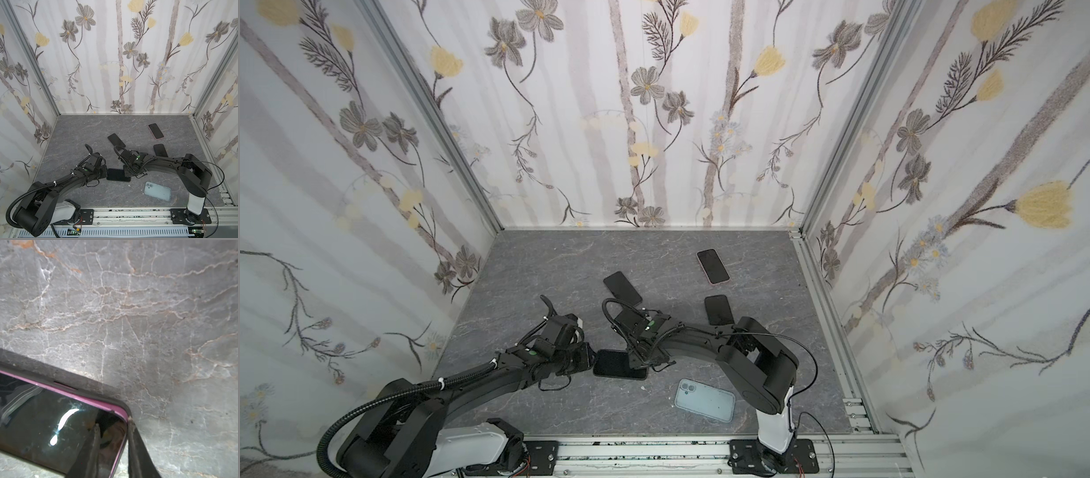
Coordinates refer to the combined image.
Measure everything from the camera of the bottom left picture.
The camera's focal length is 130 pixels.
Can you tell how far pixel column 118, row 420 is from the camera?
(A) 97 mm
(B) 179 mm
A
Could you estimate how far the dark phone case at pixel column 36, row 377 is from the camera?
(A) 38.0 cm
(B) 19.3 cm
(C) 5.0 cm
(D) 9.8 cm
D
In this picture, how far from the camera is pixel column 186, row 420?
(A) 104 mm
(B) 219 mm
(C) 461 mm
A
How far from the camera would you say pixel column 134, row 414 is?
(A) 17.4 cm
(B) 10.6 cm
B
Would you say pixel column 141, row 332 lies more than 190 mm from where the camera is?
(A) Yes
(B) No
B
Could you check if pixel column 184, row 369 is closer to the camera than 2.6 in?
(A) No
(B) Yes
A
